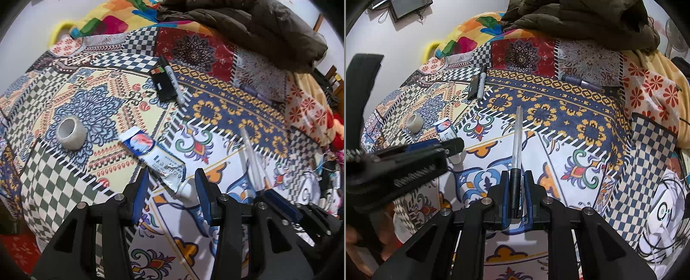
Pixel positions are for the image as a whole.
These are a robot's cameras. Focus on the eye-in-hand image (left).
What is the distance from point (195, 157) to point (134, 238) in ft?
0.358

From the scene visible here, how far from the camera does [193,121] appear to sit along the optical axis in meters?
0.165

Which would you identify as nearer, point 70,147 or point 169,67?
point 70,147

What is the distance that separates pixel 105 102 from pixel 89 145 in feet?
0.217

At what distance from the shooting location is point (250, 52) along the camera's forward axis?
22.9cm

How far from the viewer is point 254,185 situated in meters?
0.135

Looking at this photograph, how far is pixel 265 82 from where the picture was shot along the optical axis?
0.241 metres

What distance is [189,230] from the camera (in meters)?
0.108

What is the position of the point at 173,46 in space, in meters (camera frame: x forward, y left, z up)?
(0.273, -0.004, 0.231)

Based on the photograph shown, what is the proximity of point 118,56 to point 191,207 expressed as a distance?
297 millimetres

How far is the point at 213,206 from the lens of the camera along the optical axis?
0.235 feet

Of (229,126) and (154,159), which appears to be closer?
(154,159)

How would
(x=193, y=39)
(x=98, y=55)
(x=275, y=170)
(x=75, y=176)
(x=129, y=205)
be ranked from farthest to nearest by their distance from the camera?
(x=193, y=39)
(x=98, y=55)
(x=275, y=170)
(x=75, y=176)
(x=129, y=205)

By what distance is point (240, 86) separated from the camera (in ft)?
0.856

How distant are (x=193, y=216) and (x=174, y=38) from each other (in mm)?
356

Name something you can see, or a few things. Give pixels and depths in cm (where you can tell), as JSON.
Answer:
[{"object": "tape roll", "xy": [71, 132]}, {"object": "bedspread", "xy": [236, 108], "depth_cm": 18.8}, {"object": "crumpled tube", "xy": [154, 157], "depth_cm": 12.8}]

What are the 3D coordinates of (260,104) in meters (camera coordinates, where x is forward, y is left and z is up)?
(0.206, -0.169, 0.066)

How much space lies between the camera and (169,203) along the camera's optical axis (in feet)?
0.391
